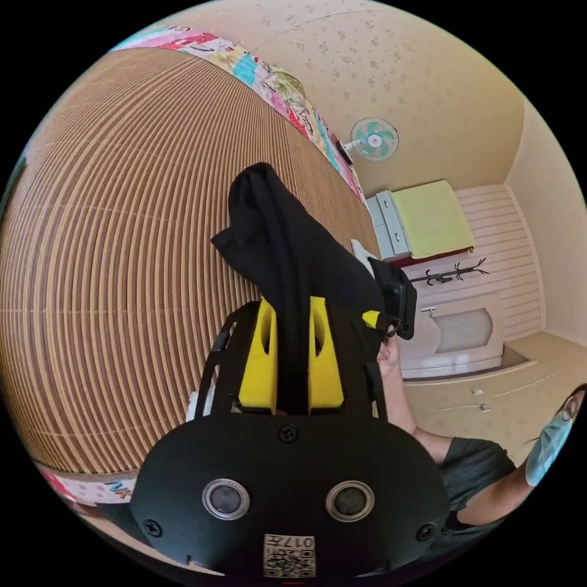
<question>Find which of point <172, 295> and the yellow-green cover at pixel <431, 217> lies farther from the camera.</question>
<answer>the yellow-green cover at pixel <431, 217></answer>
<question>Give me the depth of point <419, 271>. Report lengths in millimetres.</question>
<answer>2090 millimetres</answer>
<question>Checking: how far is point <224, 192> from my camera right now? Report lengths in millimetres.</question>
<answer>225 millimetres</answer>
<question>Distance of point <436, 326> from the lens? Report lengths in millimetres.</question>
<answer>2026 millimetres</answer>
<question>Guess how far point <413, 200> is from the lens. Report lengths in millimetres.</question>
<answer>1802 millimetres</answer>
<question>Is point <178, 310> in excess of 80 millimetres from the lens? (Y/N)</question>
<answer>Y</answer>
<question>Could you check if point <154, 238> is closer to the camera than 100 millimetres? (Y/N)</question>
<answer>N</answer>
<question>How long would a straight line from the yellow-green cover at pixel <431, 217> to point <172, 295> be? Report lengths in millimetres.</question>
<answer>2674 millimetres</answer>
